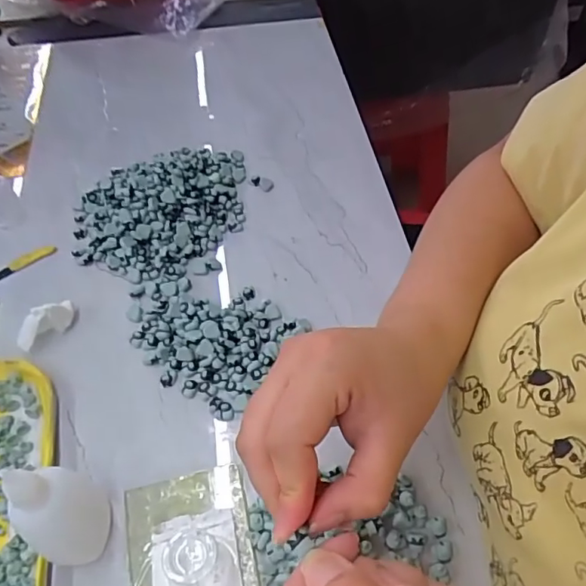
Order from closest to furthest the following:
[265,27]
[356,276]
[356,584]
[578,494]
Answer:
[356,584] → [578,494] → [356,276] → [265,27]

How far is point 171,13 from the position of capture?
70.8cm

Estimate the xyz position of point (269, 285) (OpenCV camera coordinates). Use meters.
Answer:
(-0.016, -0.003, 0.433)

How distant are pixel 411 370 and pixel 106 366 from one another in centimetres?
25.4

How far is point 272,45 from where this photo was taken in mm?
678

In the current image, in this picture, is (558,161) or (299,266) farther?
(299,266)

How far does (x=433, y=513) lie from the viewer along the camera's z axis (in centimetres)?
30.6

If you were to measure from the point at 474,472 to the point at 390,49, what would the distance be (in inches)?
38.21

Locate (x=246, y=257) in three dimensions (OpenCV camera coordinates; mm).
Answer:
(-35, -26, 452)

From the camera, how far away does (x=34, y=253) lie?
47.1 cm

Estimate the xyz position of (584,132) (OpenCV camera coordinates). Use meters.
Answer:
(0.150, -0.081, 0.265)

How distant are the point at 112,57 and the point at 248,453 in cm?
61.7

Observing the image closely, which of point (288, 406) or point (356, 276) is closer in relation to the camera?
point (288, 406)

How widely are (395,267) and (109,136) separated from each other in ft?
1.10

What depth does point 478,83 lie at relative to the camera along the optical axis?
113.5 centimetres

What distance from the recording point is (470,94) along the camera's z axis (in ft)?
3.77

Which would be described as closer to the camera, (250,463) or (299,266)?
(250,463)

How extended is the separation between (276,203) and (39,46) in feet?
1.32

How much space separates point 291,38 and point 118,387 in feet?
1.65

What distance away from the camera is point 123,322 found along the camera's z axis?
0.42 metres

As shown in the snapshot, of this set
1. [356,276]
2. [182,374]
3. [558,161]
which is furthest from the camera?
[356,276]

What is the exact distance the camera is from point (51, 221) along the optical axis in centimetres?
50.1

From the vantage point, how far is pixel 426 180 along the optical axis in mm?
1394
